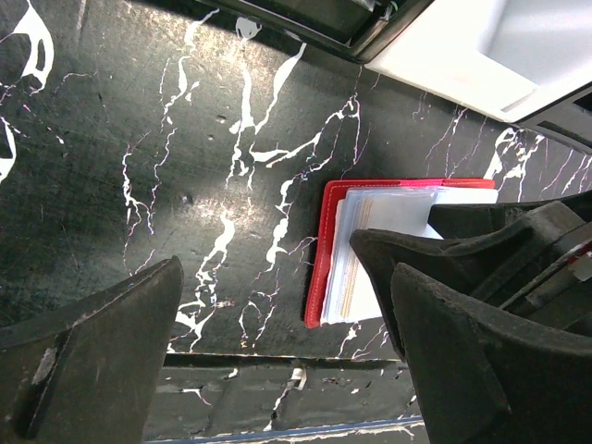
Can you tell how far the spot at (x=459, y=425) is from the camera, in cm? 8.9
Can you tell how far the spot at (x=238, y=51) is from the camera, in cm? 16.8
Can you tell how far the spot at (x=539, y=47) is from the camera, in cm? 21.0
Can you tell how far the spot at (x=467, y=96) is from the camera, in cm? 19.5
